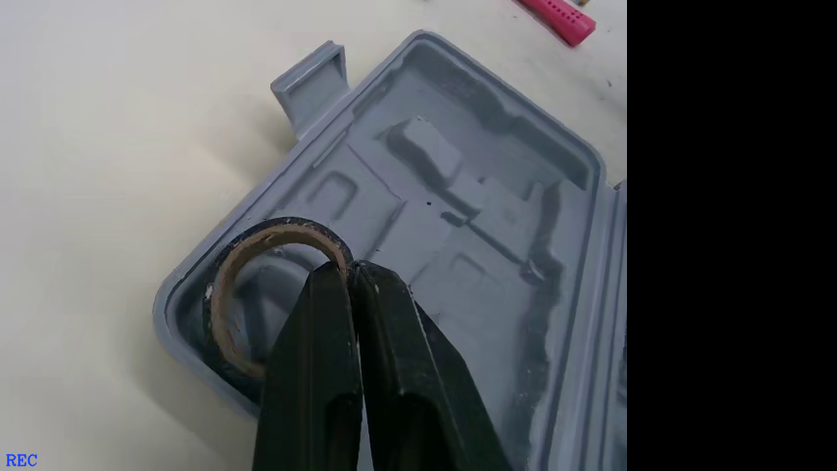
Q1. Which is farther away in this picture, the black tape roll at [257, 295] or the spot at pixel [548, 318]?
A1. spot at pixel [548, 318]

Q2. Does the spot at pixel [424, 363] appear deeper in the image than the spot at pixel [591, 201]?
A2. no

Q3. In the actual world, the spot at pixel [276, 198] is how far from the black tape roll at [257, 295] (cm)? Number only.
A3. 3.1

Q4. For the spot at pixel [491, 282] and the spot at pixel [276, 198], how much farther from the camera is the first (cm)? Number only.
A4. 3.2

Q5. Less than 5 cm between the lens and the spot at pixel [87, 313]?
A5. no

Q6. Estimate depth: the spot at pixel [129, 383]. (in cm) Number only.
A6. 10.2

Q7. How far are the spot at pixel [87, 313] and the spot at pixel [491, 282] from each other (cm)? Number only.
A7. 14.3

